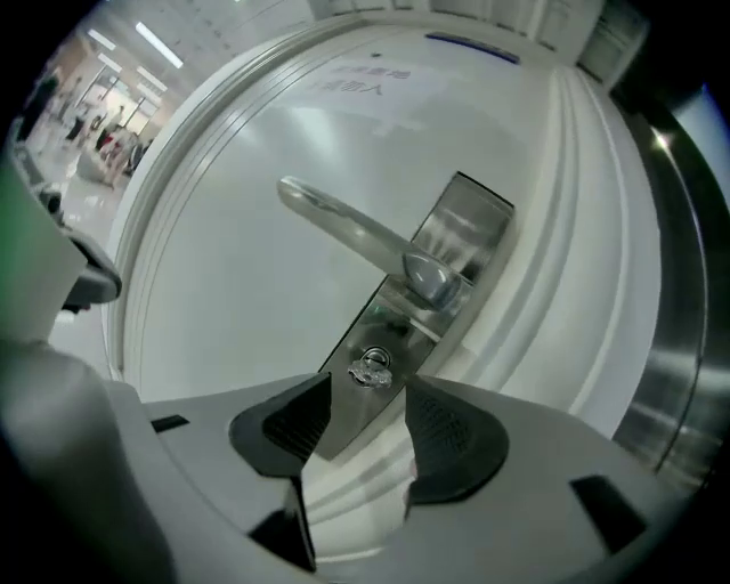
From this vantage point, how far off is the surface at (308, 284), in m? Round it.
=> Roughly 0.16 metres.
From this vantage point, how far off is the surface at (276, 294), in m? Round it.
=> Roughly 0.16 metres.
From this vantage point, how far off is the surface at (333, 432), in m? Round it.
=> Roughly 0.13 metres.
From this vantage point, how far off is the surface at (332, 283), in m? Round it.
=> Roughly 0.16 metres.
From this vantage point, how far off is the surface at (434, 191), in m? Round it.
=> Roughly 0.15 metres.
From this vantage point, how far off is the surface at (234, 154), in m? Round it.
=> Roughly 0.21 metres.
